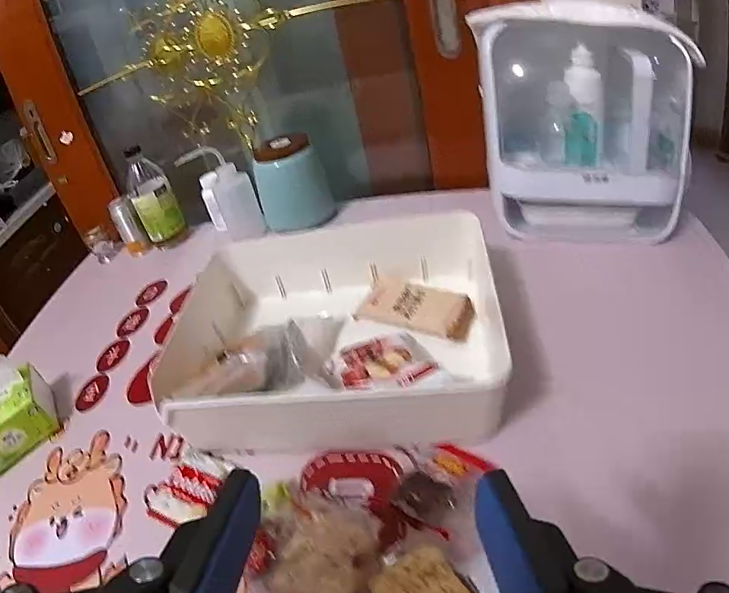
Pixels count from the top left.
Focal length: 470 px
Query: Tell me if the surface at (63,171) is beyond 20 inches from the camera.
A: No
B: Yes
Result: B
Query: Tell me the distance from the viewpoint to the surface at (695,173).
A: 127.4 inches
B: 291.0 inches
C: 192.6 inches
D: 84.3 inches
Result: D
Query: how far away is the surface at (247,37) from the camera in this shot
A: 15.3 inches
B: 9.3 inches
C: 5.7 inches
D: 25.0 inches
Result: D
Query: Which is closest to the camera between the surface at (162,453) and the surface at (592,412)?
A: the surface at (162,453)
B: the surface at (592,412)
Result: B
Query: As seen in the photo, which lies farther from the camera: the surface at (128,224) or the surface at (620,17)?
A: the surface at (128,224)
B: the surface at (620,17)
Result: A
